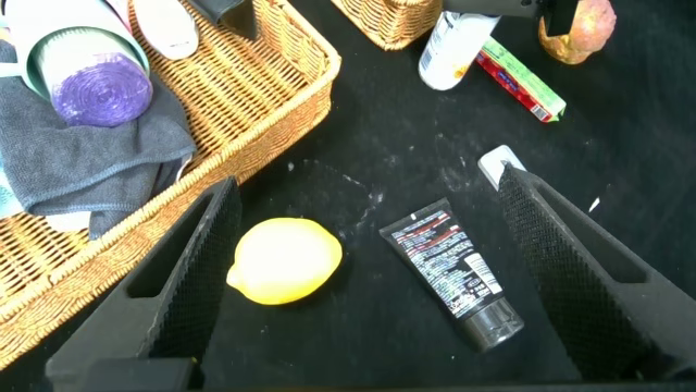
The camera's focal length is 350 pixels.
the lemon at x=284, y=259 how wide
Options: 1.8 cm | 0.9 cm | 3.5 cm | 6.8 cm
6.8 cm

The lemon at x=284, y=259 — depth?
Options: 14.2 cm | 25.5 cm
25.5 cm

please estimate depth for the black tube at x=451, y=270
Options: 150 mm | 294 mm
294 mm

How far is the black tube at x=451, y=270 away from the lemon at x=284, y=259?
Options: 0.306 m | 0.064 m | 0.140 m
0.140 m

